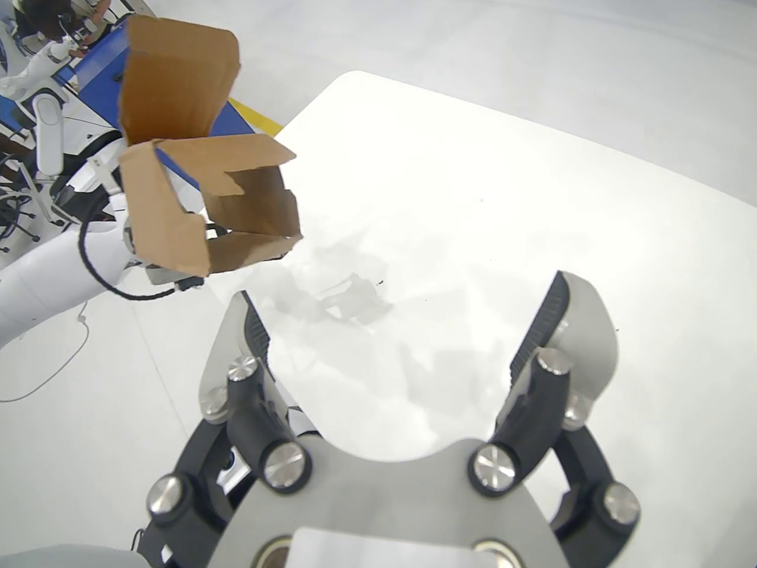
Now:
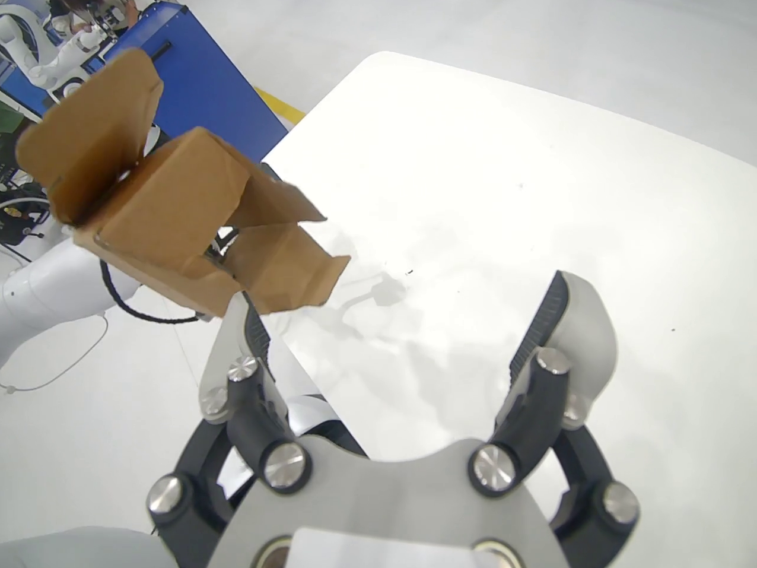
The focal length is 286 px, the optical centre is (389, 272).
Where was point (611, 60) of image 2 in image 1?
[571, 78]
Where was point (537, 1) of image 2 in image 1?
[503, 21]
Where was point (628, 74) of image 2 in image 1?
[587, 91]
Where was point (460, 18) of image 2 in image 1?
[431, 36]
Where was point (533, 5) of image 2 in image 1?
[500, 25]
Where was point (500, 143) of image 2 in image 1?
[462, 160]
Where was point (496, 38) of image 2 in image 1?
[465, 57]
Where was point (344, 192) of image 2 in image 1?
[318, 206]
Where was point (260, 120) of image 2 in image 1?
[235, 132]
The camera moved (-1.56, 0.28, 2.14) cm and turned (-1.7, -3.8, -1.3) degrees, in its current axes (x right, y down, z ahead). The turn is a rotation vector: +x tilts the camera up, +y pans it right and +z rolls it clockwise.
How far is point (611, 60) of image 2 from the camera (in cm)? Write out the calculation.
Same point in image 1: (571, 78)
Lens distortion: too large to triangulate
Depth by eye ≈ 132.2 cm
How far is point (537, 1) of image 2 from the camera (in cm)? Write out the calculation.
Same point in image 1: (503, 21)
Lens distortion: too large to triangulate
Depth by eye ≈ 165.3 cm
